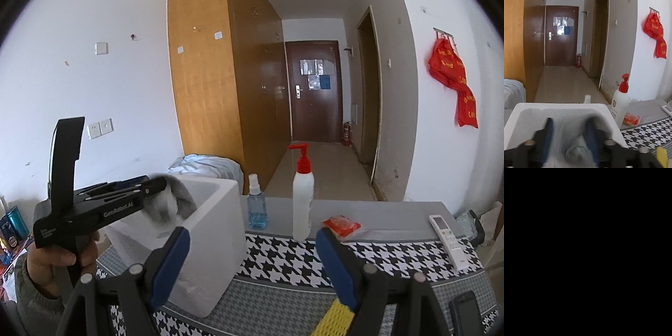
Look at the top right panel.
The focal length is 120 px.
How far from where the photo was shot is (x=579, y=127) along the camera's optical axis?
21.3 cm

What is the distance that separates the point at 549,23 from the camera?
309.2 cm

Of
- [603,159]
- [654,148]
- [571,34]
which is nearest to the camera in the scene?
[603,159]

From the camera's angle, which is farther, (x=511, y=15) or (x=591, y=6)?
(x=591, y=6)

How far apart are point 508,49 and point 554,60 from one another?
2646 millimetres

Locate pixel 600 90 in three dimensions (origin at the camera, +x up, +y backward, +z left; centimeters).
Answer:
(-12.5, -232.4, -24.5)

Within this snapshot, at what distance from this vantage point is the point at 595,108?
0.712ft

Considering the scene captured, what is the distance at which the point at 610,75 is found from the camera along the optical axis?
193.1 cm

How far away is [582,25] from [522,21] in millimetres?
2797

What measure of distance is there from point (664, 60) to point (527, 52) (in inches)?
76.87

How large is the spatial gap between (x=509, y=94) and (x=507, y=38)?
0.617 m

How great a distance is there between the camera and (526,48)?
1164 mm

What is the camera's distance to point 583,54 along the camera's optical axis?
3435 mm

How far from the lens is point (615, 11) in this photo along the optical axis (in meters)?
1.575

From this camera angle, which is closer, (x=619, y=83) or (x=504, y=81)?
(x=504, y=81)

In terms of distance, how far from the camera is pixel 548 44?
131.59 inches

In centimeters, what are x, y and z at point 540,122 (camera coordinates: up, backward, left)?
(-7.3, -20.0, 9.0)

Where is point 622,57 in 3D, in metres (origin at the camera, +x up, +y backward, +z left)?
(0.367, -1.553, -0.494)

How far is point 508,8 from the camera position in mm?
809

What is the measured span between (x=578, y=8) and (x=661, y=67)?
301.0 centimetres

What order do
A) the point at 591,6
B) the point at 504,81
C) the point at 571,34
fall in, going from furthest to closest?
the point at 571,34, the point at 591,6, the point at 504,81

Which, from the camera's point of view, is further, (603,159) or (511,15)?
(511,15)

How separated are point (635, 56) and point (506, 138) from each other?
1.461 m
